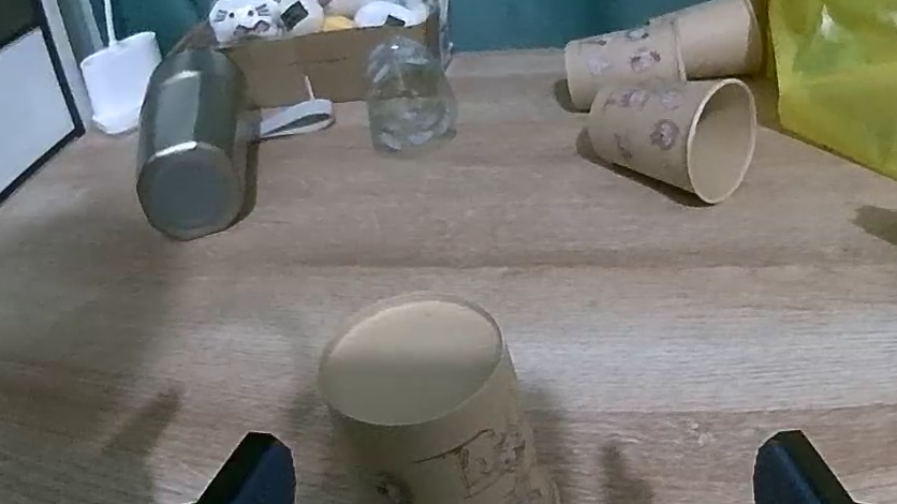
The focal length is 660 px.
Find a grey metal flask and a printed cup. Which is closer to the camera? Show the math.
Grey metal flask: at (196, 117), depth ≈ 38.3 cm
Printed cup: at (416, 384), depth ≈ 17.4 cm
Depths: 17.4 < 38.3
Closer to the camera: printed cup
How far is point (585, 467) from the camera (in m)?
0.243
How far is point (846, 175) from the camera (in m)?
0.393
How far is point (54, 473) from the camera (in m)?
0.244
